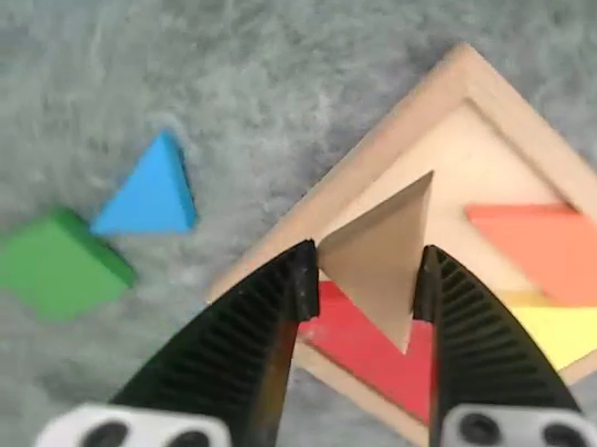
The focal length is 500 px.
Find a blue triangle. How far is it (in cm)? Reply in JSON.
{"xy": [149, 192], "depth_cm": 15.1}
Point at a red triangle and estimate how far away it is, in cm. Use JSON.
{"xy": [370, 352], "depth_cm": 18.1}
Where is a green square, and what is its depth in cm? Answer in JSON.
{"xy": [54, 264], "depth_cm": 16.4}
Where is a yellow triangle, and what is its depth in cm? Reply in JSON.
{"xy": [575, 331], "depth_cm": 17.5}
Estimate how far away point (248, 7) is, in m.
0.134
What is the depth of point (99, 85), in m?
0.144
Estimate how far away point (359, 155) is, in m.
0.147
